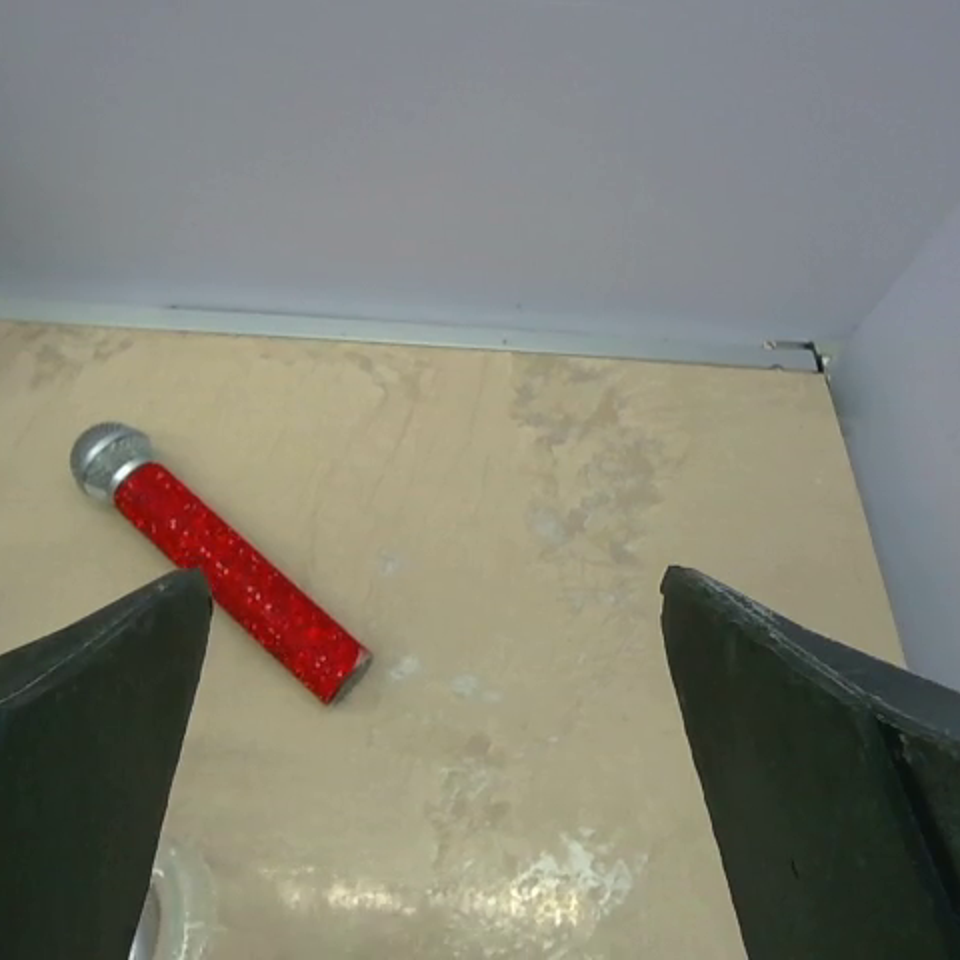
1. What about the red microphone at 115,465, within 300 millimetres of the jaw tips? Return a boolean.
false
